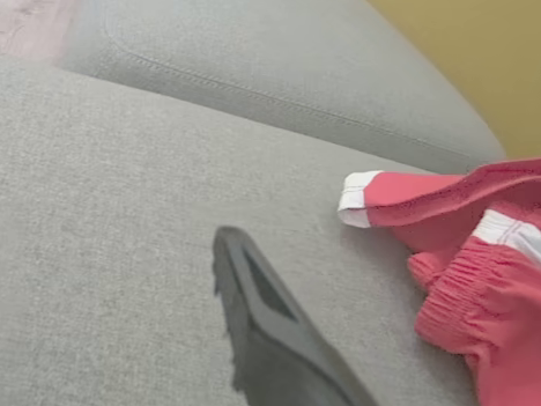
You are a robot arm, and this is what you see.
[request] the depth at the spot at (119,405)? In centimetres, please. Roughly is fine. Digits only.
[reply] 21
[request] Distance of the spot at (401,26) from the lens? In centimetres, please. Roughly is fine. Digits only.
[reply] 122
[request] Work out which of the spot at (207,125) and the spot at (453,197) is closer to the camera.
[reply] spot at (453,197)
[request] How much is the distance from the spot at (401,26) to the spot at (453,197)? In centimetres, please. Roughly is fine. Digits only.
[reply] 96
